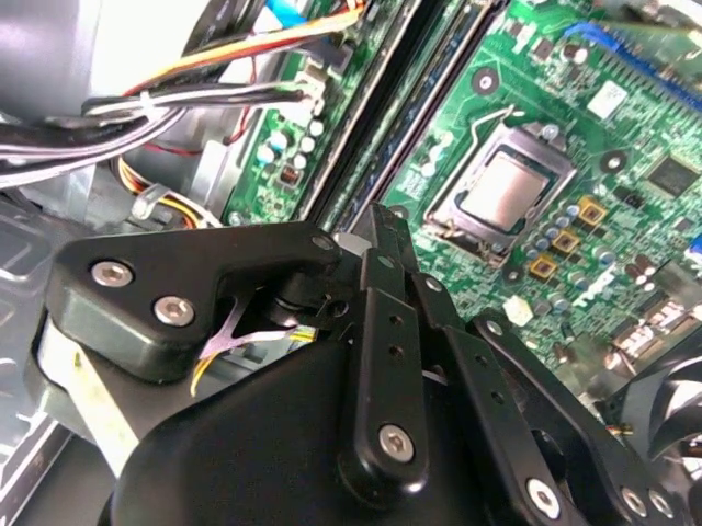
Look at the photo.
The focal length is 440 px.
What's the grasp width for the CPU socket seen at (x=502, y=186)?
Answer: Looks like 6.6 centimetres.
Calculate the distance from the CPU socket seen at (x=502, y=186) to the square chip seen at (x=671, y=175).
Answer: It comes to 8.1 centimetres.
